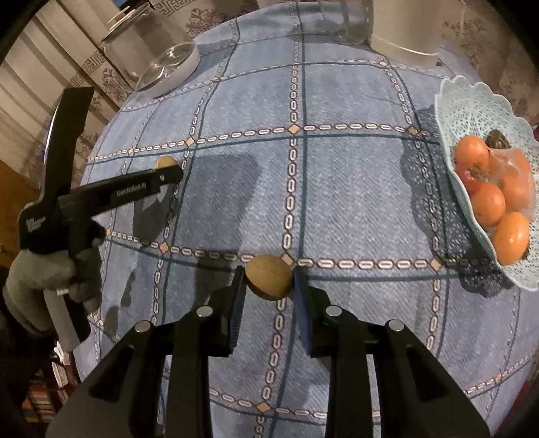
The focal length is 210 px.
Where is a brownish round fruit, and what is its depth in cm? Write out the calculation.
Pixel: (268, 274)
Opposite edges: (268, 254), (268, 300)
Span in the image = 300 - 254 = 46 px
Actual span ≈ 2.6 cm
Depth = focal length × actual span / span in the image = 210 × 2.6 / 46 = 11.9 cm
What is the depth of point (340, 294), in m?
0.140
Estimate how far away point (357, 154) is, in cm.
16.7
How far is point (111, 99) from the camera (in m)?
0.467
